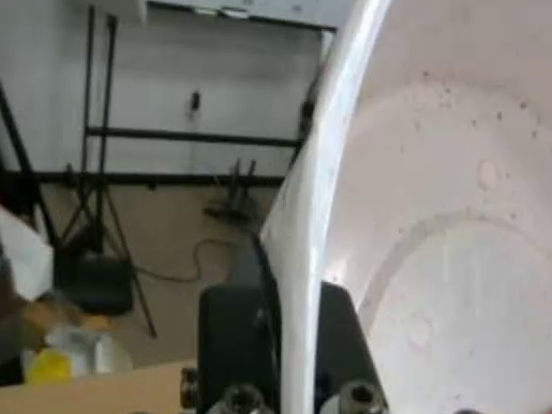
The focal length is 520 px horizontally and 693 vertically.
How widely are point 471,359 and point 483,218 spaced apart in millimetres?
44

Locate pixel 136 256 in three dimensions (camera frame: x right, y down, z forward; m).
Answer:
(-0.710, 0.189, 2.596)

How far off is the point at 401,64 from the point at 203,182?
10.606 feet

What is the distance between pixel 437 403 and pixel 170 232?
2.754 metres

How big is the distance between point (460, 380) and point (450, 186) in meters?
0.059

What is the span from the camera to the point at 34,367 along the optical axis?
4.449 feet

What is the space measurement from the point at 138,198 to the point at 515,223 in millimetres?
3008

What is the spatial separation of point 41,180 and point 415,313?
2.992m

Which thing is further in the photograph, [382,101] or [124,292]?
[124,292]

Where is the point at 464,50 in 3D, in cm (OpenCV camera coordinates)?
(7.0, -4.3, 21.0)

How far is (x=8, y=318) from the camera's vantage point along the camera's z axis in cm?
86.9

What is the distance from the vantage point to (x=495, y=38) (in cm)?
21.0

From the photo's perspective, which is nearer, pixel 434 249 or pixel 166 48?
pixel 434 249

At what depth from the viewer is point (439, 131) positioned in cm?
21.8

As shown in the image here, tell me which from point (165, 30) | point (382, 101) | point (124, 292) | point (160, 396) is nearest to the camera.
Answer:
point (382, 101)

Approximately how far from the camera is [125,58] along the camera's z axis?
9.518 ft

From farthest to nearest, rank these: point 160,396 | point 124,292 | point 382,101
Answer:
point 124,292 → point 160,396 → point 382,101

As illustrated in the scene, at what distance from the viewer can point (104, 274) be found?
2.091 m

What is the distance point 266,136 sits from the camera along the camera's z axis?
356.8cm

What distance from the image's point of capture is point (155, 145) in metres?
3.144

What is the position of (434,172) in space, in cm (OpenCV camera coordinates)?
(6.3, -1.0, 21.8)

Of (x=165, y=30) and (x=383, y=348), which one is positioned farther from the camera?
(x=165, y=30)

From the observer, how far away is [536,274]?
0.225m
